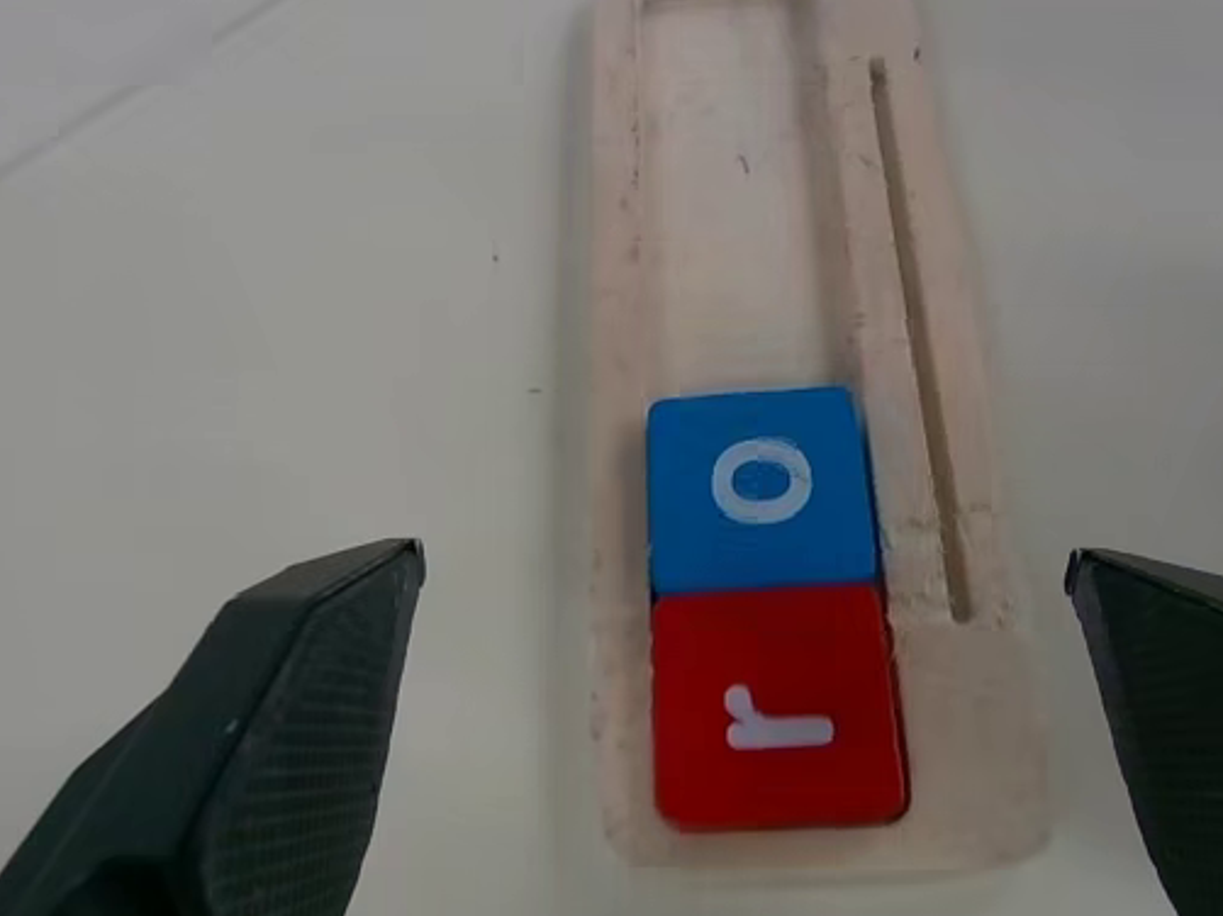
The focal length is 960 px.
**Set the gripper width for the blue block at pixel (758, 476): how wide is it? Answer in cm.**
approx. 3.4 cm

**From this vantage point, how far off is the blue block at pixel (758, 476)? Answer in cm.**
approx. 14.8 cm

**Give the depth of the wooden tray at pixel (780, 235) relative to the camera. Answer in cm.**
approx. 18.5 cm

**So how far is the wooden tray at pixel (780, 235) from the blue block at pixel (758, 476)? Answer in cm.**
approx. 6.1 cm

